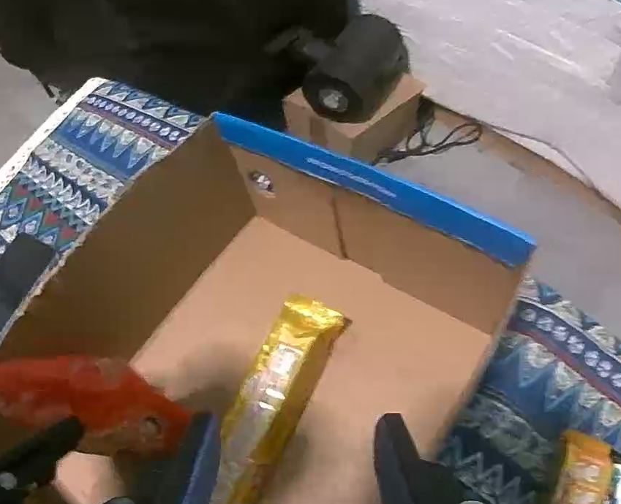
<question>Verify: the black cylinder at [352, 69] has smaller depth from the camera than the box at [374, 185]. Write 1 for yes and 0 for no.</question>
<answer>0</answer>
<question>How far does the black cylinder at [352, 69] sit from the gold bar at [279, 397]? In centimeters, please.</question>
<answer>Roughly 64 cm.</answer>
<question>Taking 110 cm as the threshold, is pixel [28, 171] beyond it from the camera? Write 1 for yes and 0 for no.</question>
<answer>0</answer>
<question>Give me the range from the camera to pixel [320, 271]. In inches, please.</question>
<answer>Around 14 in.</answer>
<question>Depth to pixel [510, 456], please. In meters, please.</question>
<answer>It's roughly 0.25 m from the lens.</answer>
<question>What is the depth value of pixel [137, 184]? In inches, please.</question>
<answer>Roughly 11 in from the viewpoint.</answer>
